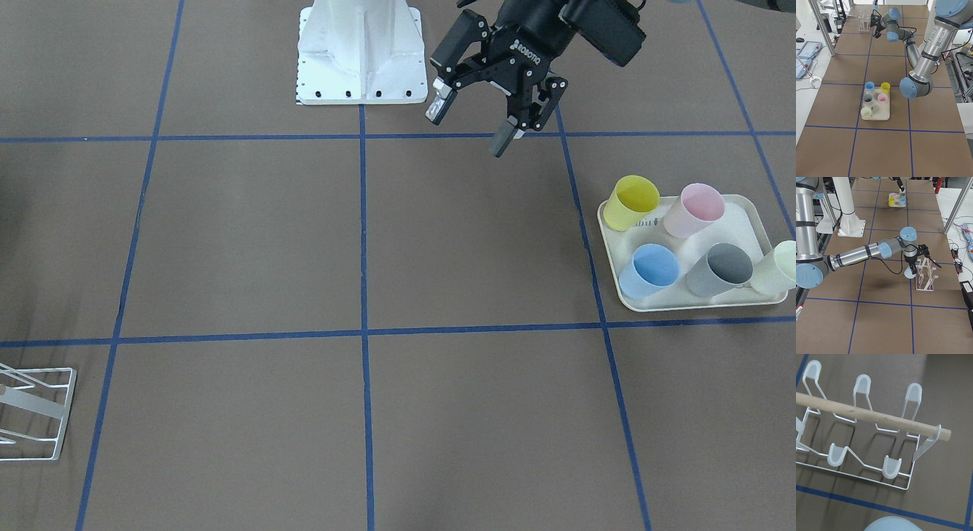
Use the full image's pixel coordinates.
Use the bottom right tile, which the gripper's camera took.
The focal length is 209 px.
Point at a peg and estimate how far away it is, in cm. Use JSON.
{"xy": [892, 467], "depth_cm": 24.7}
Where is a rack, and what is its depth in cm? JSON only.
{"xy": [849, 413], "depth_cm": 24.2}
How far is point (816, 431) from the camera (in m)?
0.411
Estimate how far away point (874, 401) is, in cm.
43.4
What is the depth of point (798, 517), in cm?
38.0
